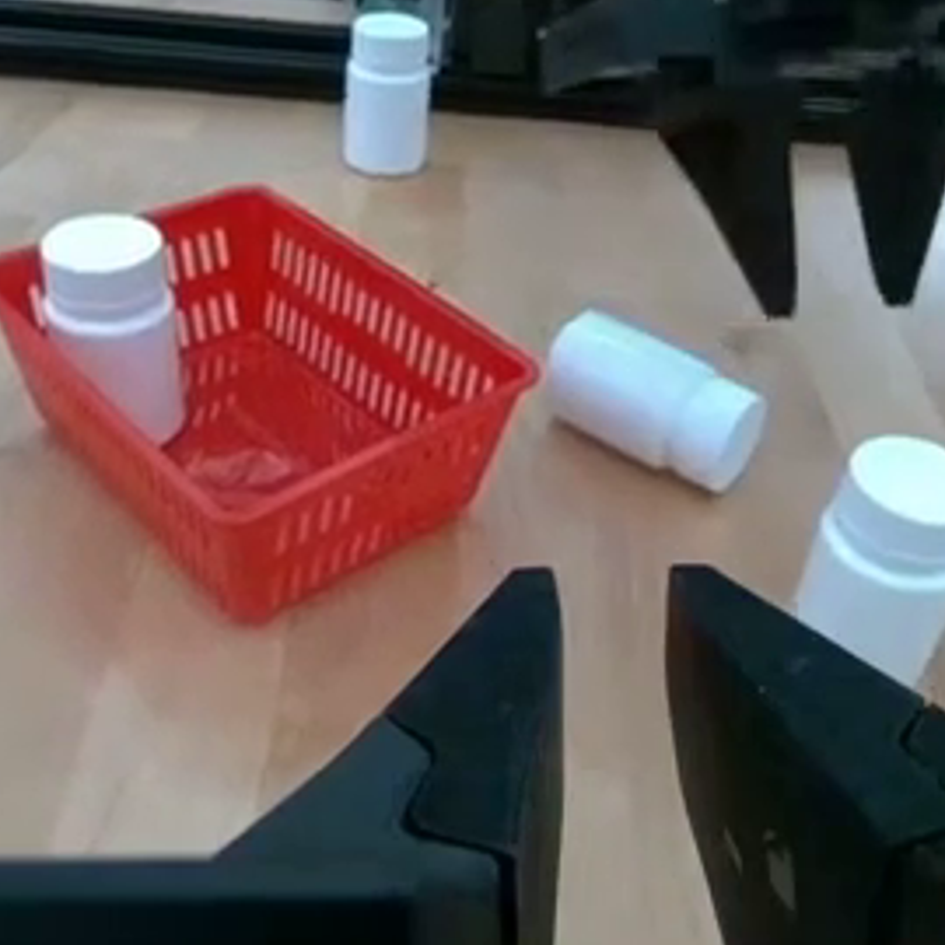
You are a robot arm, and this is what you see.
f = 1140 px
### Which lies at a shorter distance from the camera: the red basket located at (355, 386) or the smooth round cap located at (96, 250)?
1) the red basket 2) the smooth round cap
2

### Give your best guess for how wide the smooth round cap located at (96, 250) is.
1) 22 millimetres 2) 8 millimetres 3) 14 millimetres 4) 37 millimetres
4

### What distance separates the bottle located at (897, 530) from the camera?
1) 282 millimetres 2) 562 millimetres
1

